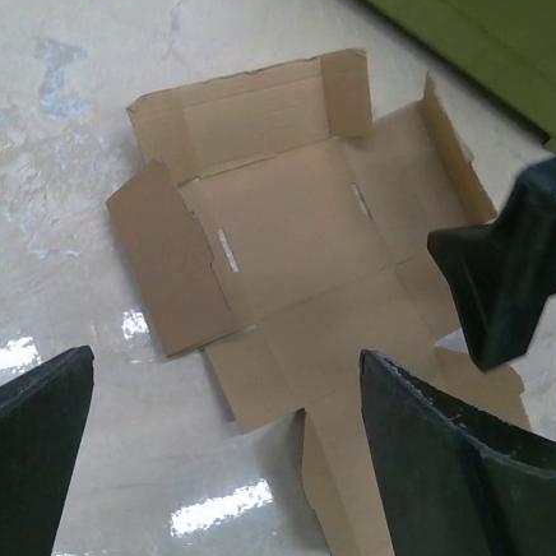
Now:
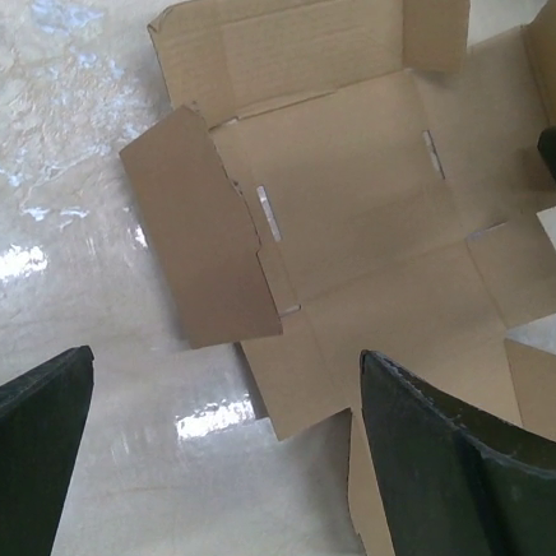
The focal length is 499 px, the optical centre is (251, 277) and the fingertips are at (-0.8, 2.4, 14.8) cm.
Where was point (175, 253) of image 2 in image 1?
[150, 276]
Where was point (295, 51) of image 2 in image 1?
[242, 126]
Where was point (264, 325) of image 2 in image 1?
[223, 329]
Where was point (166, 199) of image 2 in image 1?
[142, 233]
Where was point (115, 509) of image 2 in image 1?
[101, 505]
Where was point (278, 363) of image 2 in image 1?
[240, 370]
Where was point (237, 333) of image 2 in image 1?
[202, 337]
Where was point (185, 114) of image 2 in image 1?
[154, 165]
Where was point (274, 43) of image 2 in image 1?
[226, 120]
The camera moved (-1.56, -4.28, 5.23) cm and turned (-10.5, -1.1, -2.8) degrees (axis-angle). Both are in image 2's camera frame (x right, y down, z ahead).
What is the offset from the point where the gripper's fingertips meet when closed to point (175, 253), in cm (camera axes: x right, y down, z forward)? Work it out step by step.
In image 1: (150, 276)
Lens distortion: small
With the camera's turn undone = (150, 276) rotated by (10.5, 1.1, 2.8) degrees = (161, 179)
Parallax in y = 179 - 253 = -74 px
Pixels from centre = 179 - 277 = -98 px
Depth = (focal length * move down - pixels from centre * move ahead) / parallax = (499 * (-4.28) - (-98) * 5.23) / (-74) = (-2135.72 - (-512.54)) / (-74) = -1623.18 / (-74) = 21.9 cm
Right of the camera = (x - centre x) * depth / focal length = (175 - 251) * 21.9 / 499 = -3.3 cm
Down from the camera = (y - centre y) * depth / focal length = (253 - 277) * 21.9 / 499 = -1.1 cm
From the fingertips = (right, down, depth) - fingertips = (-3.3, -1.1, 21.9) - (-0.8, 2.4, 14.8) = (-2.5, -3.5, 7.1) cm
Between the fingers? no
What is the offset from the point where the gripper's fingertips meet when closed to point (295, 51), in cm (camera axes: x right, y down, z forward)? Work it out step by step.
In image 1: (242, 126)
Lens distortion: small
With the camera's turn undone = (242, 126) rotated by (10.5, 1.1, 2.8) degrees = (262, 19)
Parallax in x = 262 - 295 = -33 px
Pixels from centre = 262 - 251 = 11 px
Depth = (focal length * move right - pixels from centre * move ahead) / parallax = (499 * (-1.56) - 11 * 5.23) / (-33) = (-778.44 - 57.53) / (-33) = -835.97 / (-33) = 25.3 cm
Right of the camera = (x - centre x) * depth / focal length = (295 - 251) * 25.3 / 499 = 2.2 cm
Down from the camera = (y - centre y) * depth / focal length = (51 - 277) * 25.3 / 499 = -11.5 cm
From the fingertips = (right, down, depth) - fingertips = (2.2, -11.5, 25.3) - (-0.8, 2.4, 14.8) = (3.0, -13.9, 10.5) cm
Between the fingers? no
